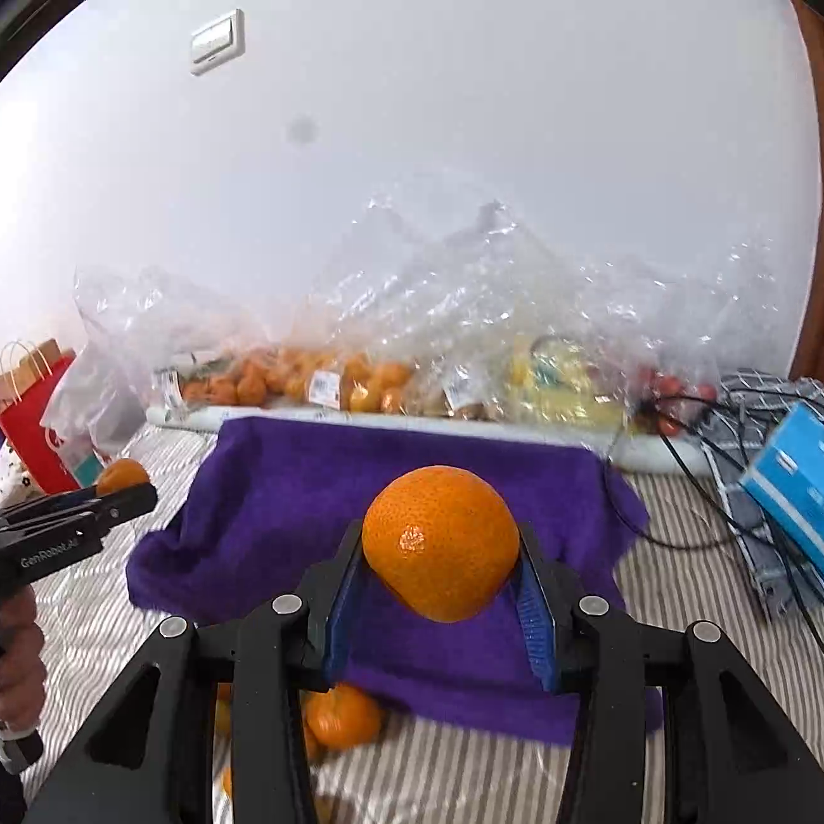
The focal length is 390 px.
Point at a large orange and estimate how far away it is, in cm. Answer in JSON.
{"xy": [441, 539], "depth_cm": 9.3}
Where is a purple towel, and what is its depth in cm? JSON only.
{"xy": [272, 502], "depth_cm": 32.5}
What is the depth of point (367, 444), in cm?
34.7
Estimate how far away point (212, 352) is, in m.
0.449
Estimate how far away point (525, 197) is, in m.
0.359
